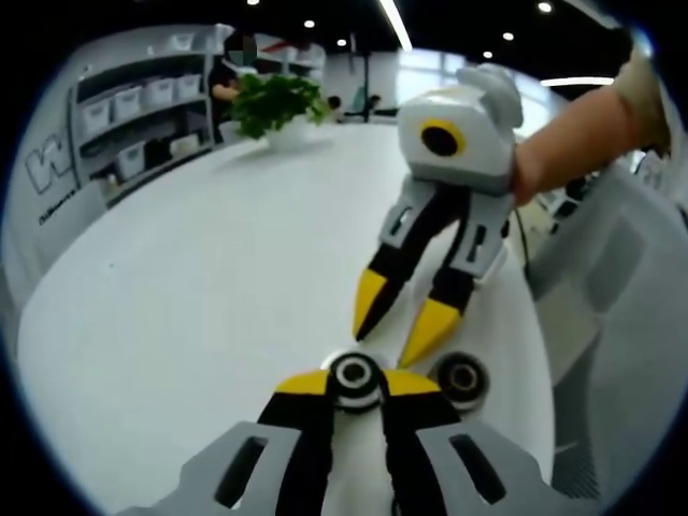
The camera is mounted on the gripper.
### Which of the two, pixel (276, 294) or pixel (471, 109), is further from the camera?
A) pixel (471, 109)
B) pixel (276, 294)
B

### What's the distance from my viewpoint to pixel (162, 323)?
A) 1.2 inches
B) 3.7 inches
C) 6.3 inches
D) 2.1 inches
C

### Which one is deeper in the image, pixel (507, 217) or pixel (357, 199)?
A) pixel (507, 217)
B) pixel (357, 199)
B

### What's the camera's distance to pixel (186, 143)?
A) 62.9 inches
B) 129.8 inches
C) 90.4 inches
A

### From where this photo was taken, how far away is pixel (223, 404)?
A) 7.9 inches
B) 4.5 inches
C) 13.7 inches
B

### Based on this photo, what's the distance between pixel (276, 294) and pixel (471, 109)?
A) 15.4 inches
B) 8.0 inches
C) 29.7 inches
B

